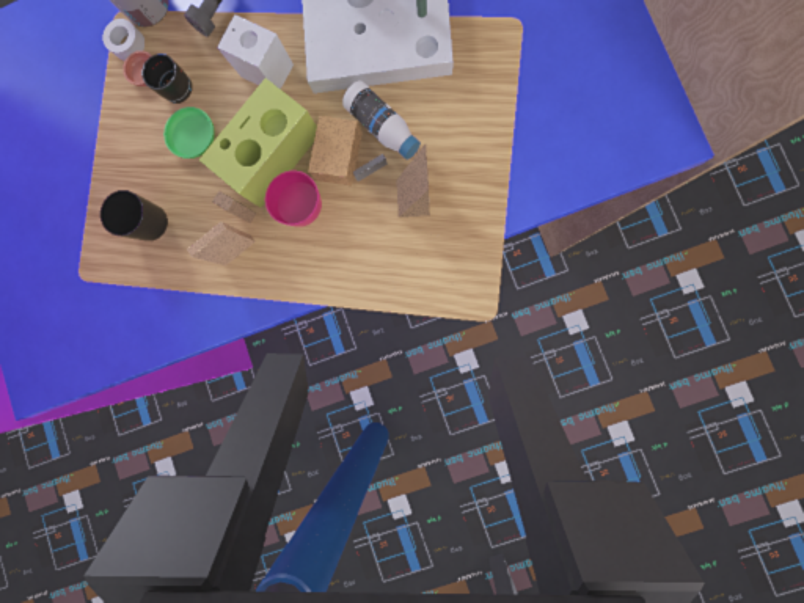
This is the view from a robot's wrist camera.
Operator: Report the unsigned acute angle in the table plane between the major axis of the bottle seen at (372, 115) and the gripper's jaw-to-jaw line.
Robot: 44°
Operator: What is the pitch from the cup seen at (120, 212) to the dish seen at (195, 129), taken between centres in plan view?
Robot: 14.9cm
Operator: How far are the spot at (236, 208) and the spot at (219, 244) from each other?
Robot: 5.5cm
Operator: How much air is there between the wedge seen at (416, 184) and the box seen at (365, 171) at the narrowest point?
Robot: 2.7cm
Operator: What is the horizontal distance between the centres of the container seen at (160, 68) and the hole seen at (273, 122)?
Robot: 21.0cm
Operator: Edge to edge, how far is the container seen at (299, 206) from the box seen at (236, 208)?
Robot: 2.8cm
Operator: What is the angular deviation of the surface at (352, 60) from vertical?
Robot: 90°
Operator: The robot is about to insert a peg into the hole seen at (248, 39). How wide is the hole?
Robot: 2.6cm
